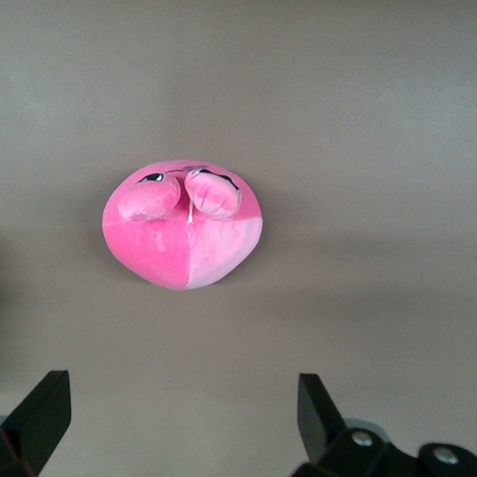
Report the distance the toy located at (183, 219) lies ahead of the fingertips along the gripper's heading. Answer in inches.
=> 9.2
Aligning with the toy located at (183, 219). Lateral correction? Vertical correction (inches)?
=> left 0.7, up 2.2
